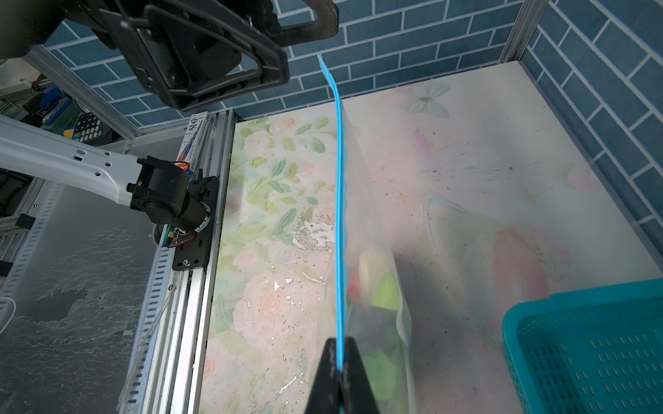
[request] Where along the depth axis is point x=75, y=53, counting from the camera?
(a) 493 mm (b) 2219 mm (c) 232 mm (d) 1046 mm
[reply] a
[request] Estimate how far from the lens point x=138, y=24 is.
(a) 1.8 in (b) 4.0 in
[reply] b
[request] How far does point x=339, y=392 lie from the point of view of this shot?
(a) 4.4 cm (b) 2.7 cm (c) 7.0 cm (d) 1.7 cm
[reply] c
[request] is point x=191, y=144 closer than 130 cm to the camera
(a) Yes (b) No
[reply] a
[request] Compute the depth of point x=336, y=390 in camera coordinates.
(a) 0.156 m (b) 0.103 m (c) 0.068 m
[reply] c
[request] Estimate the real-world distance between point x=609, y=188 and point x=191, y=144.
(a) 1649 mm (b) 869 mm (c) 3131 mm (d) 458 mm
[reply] b
